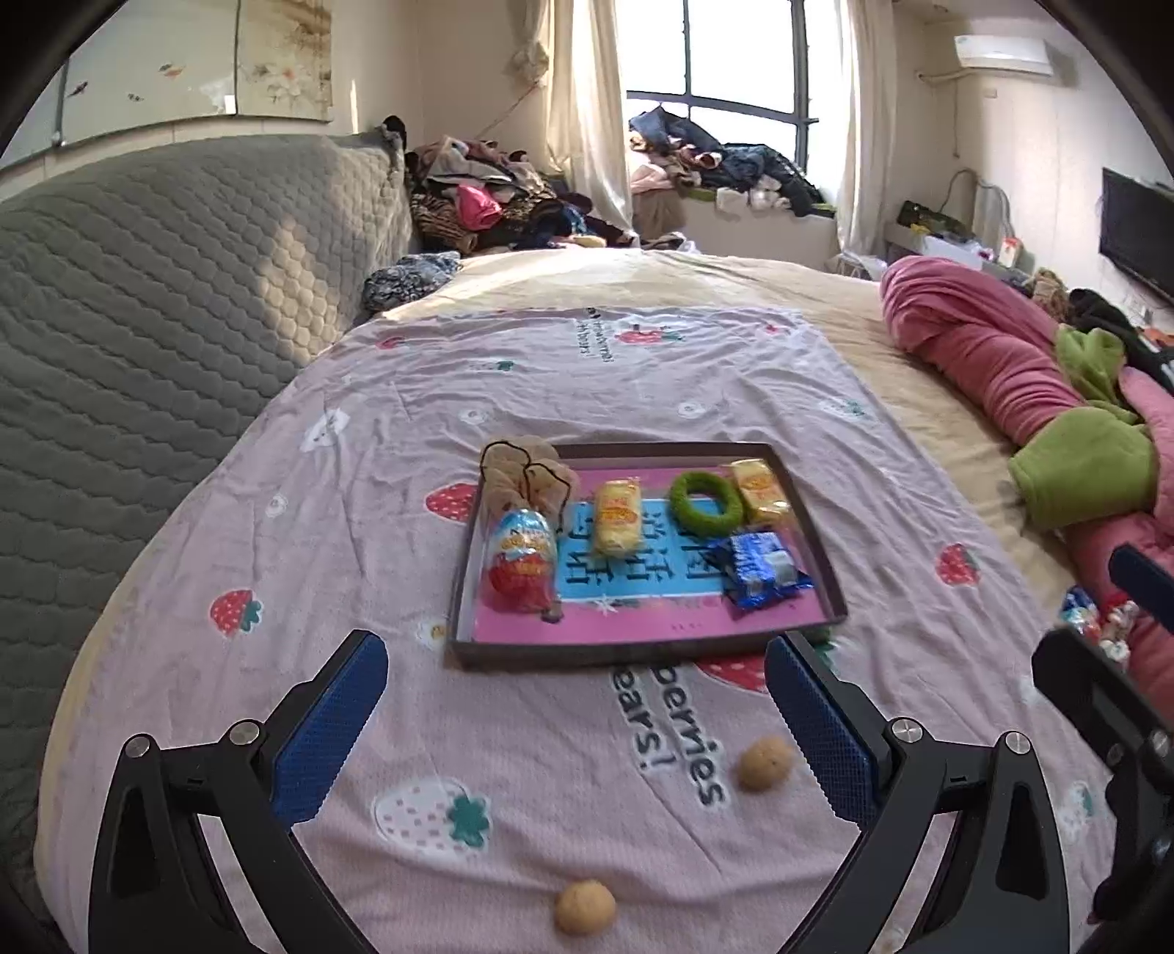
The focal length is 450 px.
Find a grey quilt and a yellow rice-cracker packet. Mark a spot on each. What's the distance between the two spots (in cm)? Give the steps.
Grey quilt: at (258, 220), depth ≈ 61.4 cm
Yellow rice-cracker packet: at (617, 498), depth ≈ 40.3 cm
Offset across the image ≈ 89.8 cm
Depth offset = 61.4 - 40.3 = 21.1 cm
Distance = sqrt(offset across the image^2 + depth offset^2) = sqrt(89.8^2 + 21.1^2) = 92.2 cm
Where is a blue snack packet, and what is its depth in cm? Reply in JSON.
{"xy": [764, 574], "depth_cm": 33.8}
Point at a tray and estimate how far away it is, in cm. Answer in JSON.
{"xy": [658, 604], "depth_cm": 35.3}
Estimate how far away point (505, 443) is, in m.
0.42
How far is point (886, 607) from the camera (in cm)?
32.5
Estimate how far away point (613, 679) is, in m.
0.31
